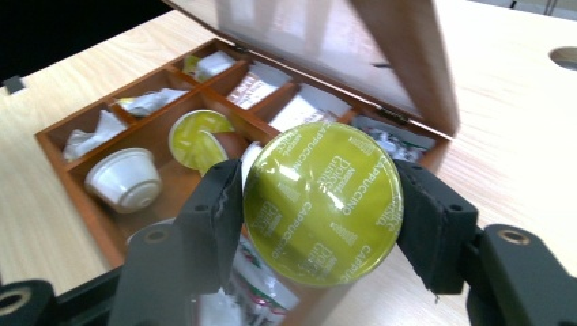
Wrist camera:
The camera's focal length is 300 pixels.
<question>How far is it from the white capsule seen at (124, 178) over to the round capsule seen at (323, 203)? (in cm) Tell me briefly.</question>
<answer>Somewhere around 18.5 cm.</answer>
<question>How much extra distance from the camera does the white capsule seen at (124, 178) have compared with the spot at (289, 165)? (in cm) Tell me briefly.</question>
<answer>Roughly 12.8 cm farther from the camera.</answer>
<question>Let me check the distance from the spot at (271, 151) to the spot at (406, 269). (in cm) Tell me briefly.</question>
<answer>Just about 15.0 cm.</answer>
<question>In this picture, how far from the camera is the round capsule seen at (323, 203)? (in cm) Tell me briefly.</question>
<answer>Maybe 8.3 cm.</answer>
